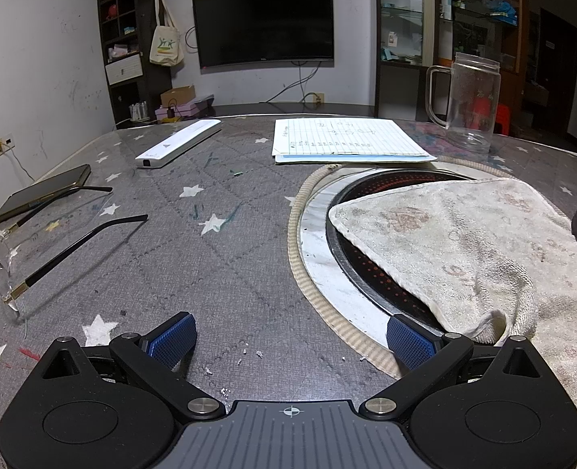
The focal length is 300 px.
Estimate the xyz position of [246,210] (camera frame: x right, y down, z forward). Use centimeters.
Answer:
(-3.5, -2.0, 25.0)

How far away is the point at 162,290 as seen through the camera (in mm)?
179

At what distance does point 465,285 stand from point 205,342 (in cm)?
16.4

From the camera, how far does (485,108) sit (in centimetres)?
33.0

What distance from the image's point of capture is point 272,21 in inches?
69.89

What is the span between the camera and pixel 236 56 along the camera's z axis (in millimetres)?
1974

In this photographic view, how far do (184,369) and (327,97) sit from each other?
7.593ft

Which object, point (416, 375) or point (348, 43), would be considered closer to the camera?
point (416, 375)

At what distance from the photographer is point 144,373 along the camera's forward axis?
6.9 centimetres

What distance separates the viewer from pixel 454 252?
0.20 m

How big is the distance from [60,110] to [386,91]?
227.1 cm

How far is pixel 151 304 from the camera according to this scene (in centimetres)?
17.0

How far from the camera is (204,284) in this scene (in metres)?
0.18

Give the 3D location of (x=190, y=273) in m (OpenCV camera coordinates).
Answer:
(-0.065, 0.025, 0.192)

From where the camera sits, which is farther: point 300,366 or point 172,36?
point 172,36

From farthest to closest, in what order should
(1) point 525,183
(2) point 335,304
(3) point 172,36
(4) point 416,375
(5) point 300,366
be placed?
1. (3) point 172,36
2. (1) point 525,183
3. (2) point 335,304
4. (5) point 300,366
5. (4) point 416,375

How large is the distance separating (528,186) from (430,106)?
0.20 m

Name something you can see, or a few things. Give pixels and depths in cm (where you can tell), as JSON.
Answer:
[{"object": "eyeglasses", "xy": [55, 261]}, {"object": "towel", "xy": [475, 240], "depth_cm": 18.9}, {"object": "tabletop", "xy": [221, 264], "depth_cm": 19.8}]
